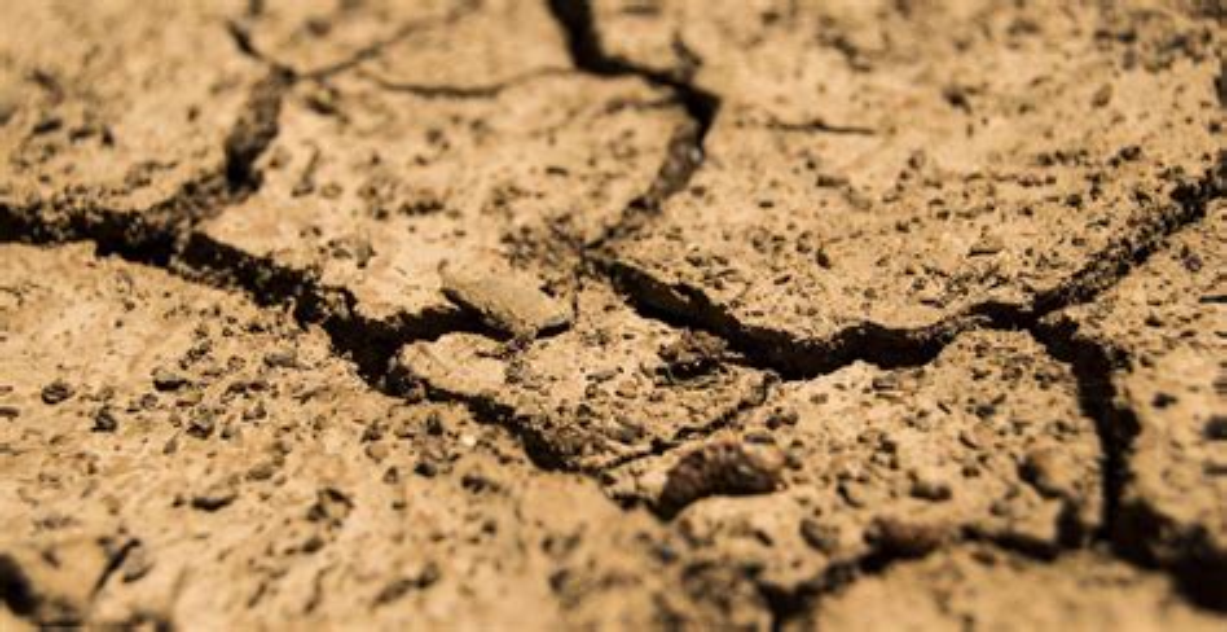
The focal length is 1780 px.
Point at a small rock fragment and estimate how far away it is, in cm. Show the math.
Position in the image: (506, 301)
Endpoints: (441, 275), (568, 325)
Size in the image = √((568 − 441)² + (325 − 275)²) = 136 px
Physical size ≈ 3.0 cm
Distance = focal length × physical size ÷ size in the image = 1780 × 3.0 ÷ 136 = 39.3 cm
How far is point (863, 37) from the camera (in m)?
0.474
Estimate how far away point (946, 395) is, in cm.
36.1
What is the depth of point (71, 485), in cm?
35.5
